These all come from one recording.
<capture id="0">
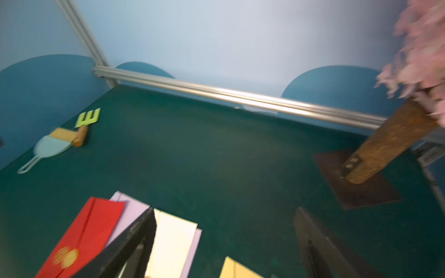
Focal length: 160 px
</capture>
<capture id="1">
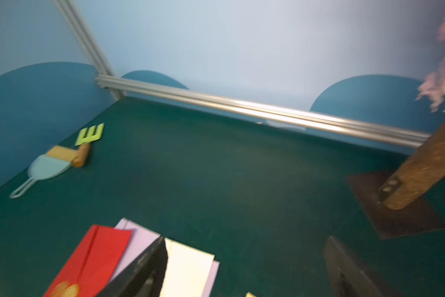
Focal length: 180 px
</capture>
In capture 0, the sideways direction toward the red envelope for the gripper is left.
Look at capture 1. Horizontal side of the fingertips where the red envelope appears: left
